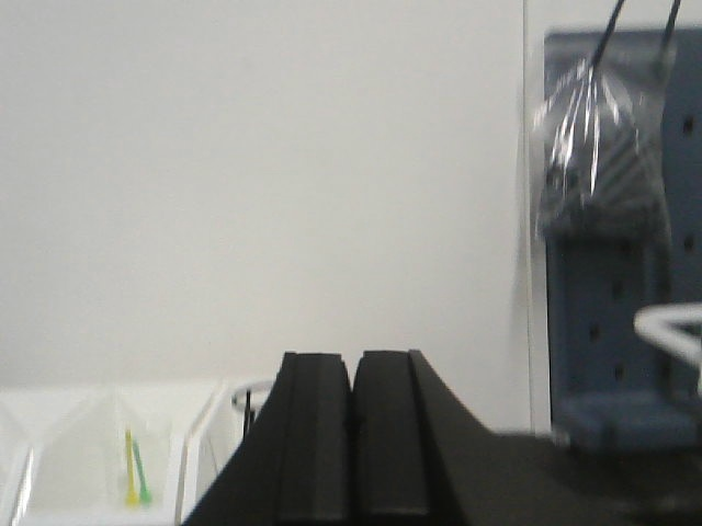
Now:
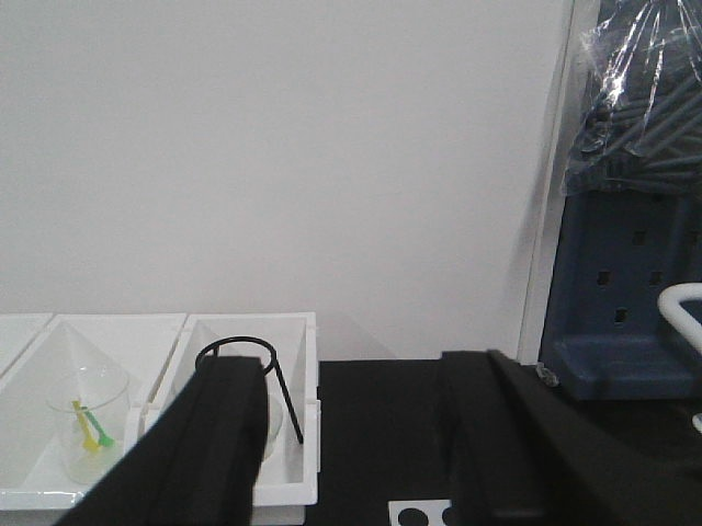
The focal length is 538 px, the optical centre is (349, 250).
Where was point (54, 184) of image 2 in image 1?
[108, 268]
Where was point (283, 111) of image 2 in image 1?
[300, 196]
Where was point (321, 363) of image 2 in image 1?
hidden
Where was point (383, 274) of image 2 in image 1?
[393, 337]
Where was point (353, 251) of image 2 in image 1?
[365, 316]
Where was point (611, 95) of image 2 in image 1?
[563, 160]
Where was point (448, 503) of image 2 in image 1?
hidden
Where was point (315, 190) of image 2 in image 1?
[328, 261]
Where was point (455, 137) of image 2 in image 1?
[444, 210]
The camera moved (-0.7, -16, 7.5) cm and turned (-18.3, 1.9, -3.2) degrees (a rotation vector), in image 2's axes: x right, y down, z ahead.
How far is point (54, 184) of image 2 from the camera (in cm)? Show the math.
Match in image 1: (108, 268)
Lens distortion: small
Without the rotation = (108, 268) rotated by (18.3, -1.9, 3.2) degrees = (79, 75)
Disparity in y = 75 − 184 = -109 px
Pixels from centre = 75 − 250 = -175 px
Depth = (focal length × move down − pixels from centre × move ahead) ÷ disparity = (538 × (-16) − (-175) × 7.5) ÷ (-109) = (-8608 − (-1312.5)) ÷ (-109) = -7295.5 ÷ (-109) = 66.9 cm
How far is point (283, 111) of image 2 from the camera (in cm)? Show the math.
Match in image 1: (300, 196)
Lens distortion: small
Without the rotation = (300, 196) rotated by (18.3, -1.9, 3.2) degrees = (285, 6)
Disparity in y = 6 − 111 = -105 px
Pixels from centre = 6 − 250 = -244 px
Depth = (focal length × move down − pixels from centre × move ahead) ÷ disparity = (538 × (-16) − (-244) × 7.5) ÷ (-105) = (-8608 − (-1830)) ÷ (-105) = -6778 ÷ (-105) = 64.6 cm
